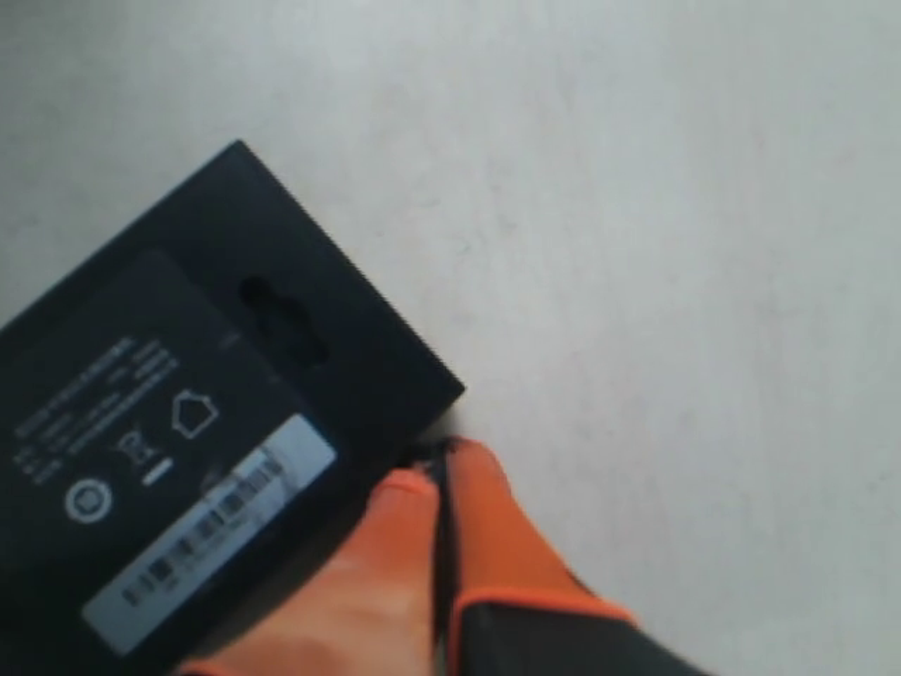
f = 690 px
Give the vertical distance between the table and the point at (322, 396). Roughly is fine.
around 2 cm
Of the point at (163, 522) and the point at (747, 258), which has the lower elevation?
the point at (747, 258)
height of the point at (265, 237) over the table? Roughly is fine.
around 2 cm
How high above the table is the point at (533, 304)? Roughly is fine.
around 0 cm
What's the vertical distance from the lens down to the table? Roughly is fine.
around 13 cm
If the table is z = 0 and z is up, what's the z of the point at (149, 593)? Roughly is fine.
around 2 cm
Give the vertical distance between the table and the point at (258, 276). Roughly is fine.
around 2 cm
